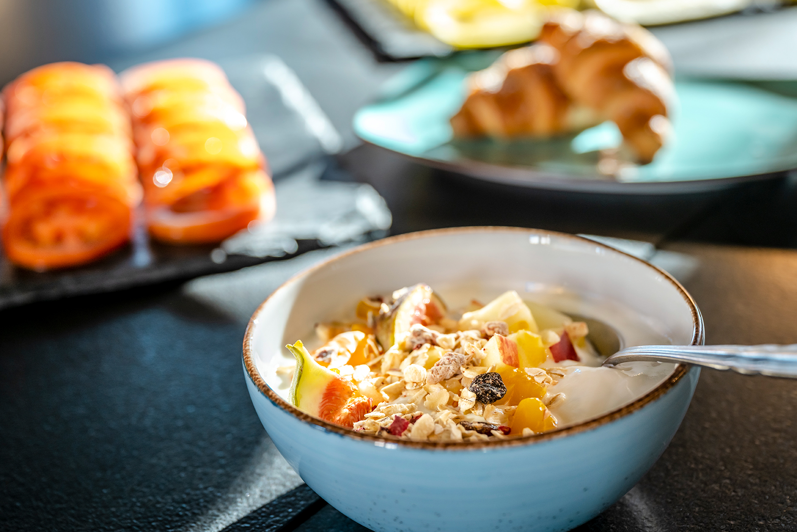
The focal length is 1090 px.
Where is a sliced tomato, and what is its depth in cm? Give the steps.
Location: (214, 210)
Endpoints: (150, 231), (273, 191)
Size in the image = √((273 − 150)² + (231 − 191)²) = 129 px
Real size ≈ 7.4 cm
Depth = focal length × real size ÷ size in the image = 1090 × 7.4 ÷ 129 = 62.5 cm
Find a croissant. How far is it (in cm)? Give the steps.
Location: (574, 84)
Endpoints: (467, 97), (668, 74)
Size in the image = √((668 − 467)² + (97 − 74)²) = 202 px
Real size ≈ 12.8 cm
Depth = focal length × real size ÷ size in the image = 1090 × 12.8 ÷ 202 = 69.1 cm
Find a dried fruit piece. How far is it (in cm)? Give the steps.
Location: (485, 428)
Endpoints: (459, 423), (510, 430)
Size in the image = √((510 − 459)² + (430 − 423)²) = 51 px
Real size ≈ 1.5 cm
Depth = focal length × real size ÷ size in the image = 1090 × 1.5 ÷ 51 = 32.1 cm
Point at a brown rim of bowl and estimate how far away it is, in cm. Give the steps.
Location: (489, 443)
Endpoints: (243, 359), (702, 341)
Size in the image = √((702 − 243)² + (359 − 341)²) = 459 px
Real size ≈ 12.7 cm
Depth = focal length × real size ÷ size in the image = 1090 × 12.7 ÷ 459 = 30.2 cm
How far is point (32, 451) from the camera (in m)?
0.410
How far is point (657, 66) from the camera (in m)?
0.696
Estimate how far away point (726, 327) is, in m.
0.449
